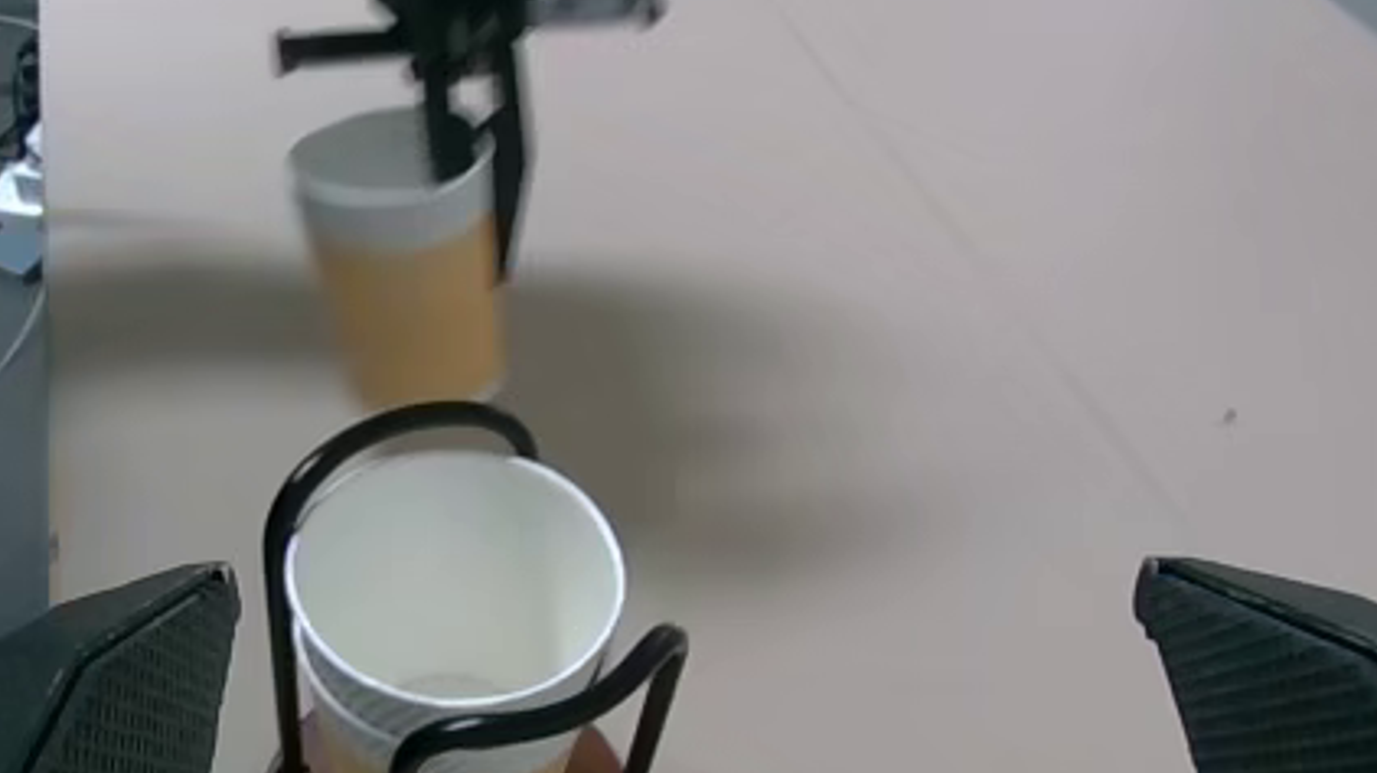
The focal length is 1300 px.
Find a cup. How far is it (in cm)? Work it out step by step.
Location: (409, 242)
Endpoints: (322, 267), (493, 246)
Span in the image = sqrt((493 - 322)^2 + (267 - 246)^2) = 172 px
Physical span ≈ 5.4 cm
Distance from the camera = focal length * physical span / span in the image = 1300 * 5.4 / 172 = 40.8 cm
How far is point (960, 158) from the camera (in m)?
0.614
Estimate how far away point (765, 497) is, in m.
0.446
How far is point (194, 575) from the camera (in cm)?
9.8
